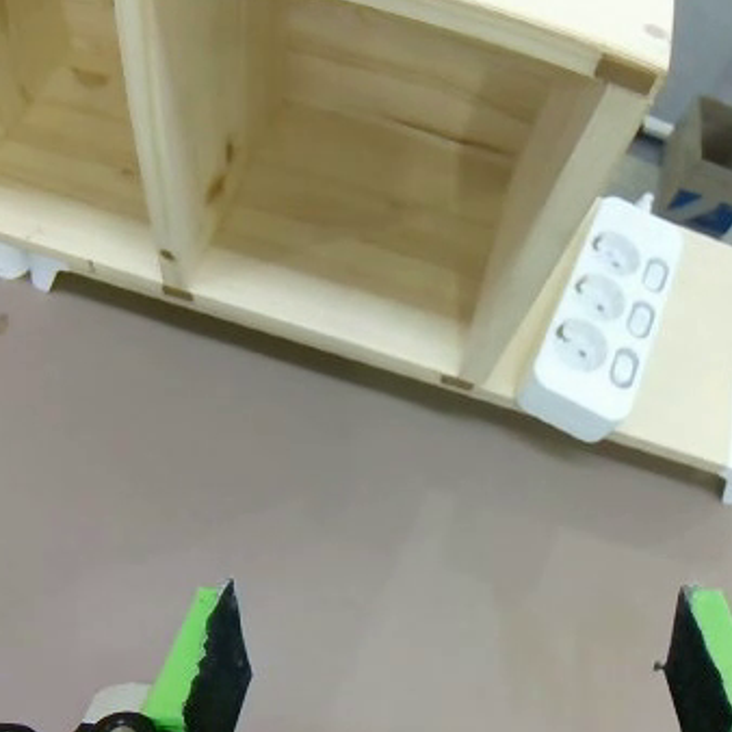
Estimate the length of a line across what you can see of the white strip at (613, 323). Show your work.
Real span ~ 6.8 cm
Endpoints: (558, 301), (652, 340)
Span in the image = sqrt((652 - 558)**2 + (340 - 301)**2) = 102 px
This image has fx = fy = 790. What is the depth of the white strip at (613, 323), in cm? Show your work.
Depth = focal length * real span / span in the image = 790 * 6.8 / 102 = 52.7 cm
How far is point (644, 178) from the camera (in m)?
2.022
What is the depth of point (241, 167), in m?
0.512
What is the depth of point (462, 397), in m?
0.567
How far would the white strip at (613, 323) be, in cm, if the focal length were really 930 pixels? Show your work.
Depth = focal length * real span / span in the image = 930 * 6.8 / 102 = 62.0 cm
